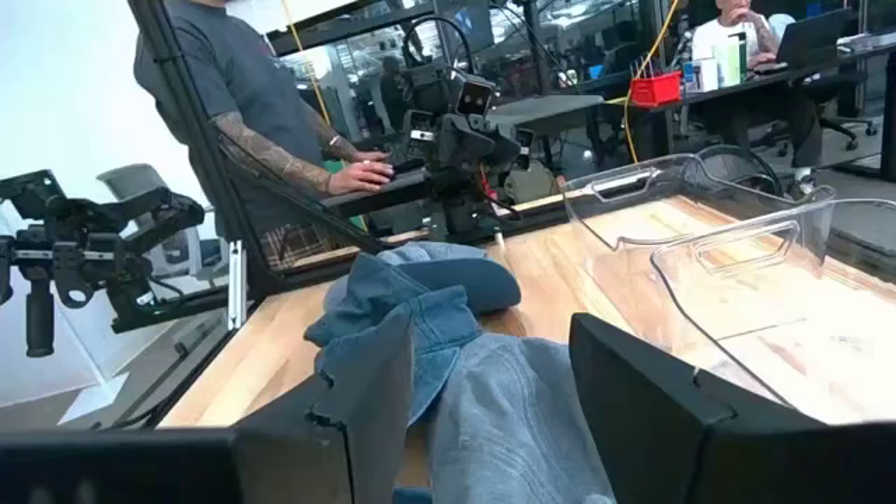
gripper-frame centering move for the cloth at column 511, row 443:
right: 2 centimeters, down: 14 centimeters
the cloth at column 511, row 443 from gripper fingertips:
18 centimeters
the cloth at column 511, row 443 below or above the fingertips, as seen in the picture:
below
